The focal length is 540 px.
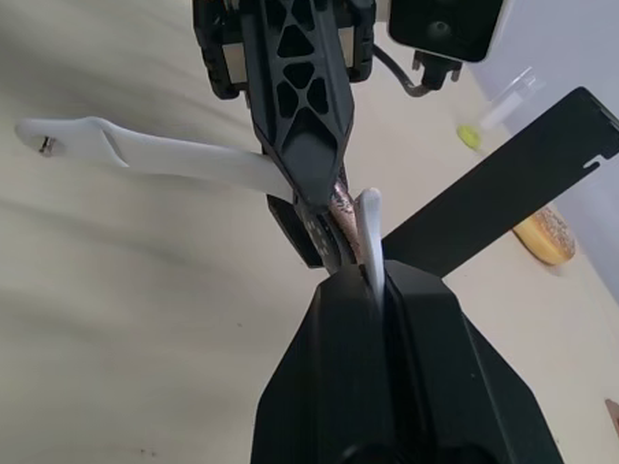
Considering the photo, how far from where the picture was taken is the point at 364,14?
0.179m

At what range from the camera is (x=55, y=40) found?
0.921ft

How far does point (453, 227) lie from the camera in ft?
1.028

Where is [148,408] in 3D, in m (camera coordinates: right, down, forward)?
(-0.056, 0.062, 0.191)

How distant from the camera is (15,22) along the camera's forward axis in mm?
270

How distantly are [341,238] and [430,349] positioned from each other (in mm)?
76

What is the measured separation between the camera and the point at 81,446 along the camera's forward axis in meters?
0.169

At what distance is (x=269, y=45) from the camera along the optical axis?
15.0cm

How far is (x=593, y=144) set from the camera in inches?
10.19

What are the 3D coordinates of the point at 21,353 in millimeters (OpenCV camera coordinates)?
(-93, 39, 175)

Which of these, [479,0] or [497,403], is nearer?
[497,403]

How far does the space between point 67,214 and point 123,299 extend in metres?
0.042

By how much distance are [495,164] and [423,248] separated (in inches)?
2.67

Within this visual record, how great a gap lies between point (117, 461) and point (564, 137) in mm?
238

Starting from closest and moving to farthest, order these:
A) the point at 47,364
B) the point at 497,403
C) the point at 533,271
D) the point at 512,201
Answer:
the point at 497,403 < the point at 47,364 < the point at 512,201 < the point at 533,271

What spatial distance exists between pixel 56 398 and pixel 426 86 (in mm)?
198

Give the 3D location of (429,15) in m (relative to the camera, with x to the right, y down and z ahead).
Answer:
(0.045, -0.082, 0.205)

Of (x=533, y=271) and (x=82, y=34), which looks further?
(x=533, y=271)

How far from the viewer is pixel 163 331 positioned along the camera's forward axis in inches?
8.42

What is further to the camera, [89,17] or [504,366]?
[89,17]

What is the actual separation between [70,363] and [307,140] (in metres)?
0.112

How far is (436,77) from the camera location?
0.240 meters

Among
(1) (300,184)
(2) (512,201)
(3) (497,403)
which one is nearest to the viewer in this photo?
(3) (497,403)
